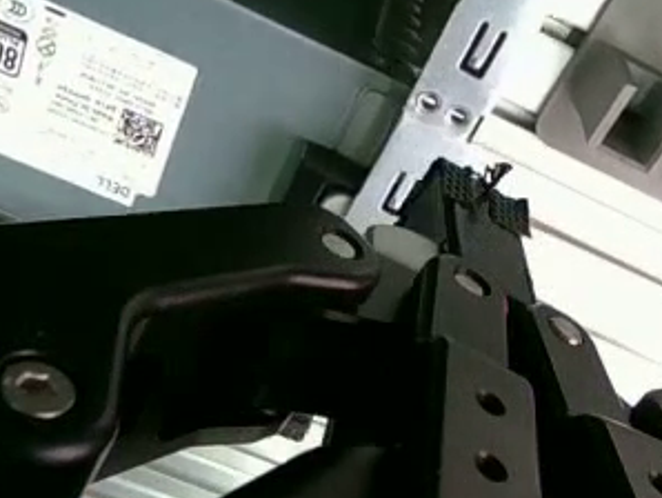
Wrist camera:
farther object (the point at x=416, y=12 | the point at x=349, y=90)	point at x=416, y=12
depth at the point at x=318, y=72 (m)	0.20
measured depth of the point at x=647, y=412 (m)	0.11
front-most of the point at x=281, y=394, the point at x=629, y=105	point at x=281, y=394
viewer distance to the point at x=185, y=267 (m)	0.10
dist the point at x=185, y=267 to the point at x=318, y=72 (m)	0.11
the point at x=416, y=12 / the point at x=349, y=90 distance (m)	0.06
